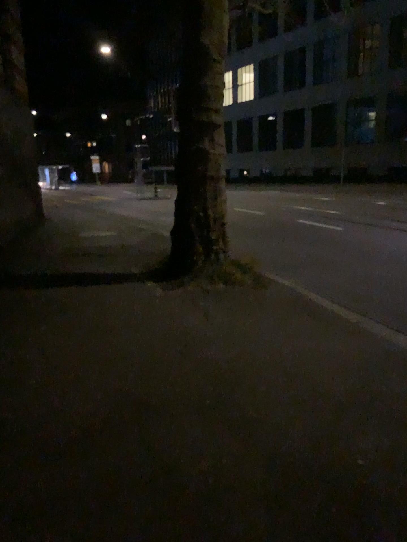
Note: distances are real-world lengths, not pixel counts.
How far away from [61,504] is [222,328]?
8.62 ft

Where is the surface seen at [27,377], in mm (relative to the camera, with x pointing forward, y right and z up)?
(3416, -1317, -842)

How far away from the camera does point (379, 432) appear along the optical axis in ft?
8.96

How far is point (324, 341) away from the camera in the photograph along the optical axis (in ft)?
14.0

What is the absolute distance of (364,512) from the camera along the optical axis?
2.07 meters

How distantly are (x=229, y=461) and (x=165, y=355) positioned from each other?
4.97ft

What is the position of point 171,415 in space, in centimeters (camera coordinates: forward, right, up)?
(290, -20, -96)

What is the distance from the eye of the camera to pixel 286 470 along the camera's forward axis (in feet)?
7.75

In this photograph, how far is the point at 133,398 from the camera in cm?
312

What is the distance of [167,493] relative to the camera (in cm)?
217

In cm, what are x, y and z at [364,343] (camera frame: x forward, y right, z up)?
(424, 151, -73)

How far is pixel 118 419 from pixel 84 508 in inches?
30.9

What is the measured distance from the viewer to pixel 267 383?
11.1ft

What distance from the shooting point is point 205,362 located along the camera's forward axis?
3.73 m

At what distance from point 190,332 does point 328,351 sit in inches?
50.9

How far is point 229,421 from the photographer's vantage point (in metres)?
2.84

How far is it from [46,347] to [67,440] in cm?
154
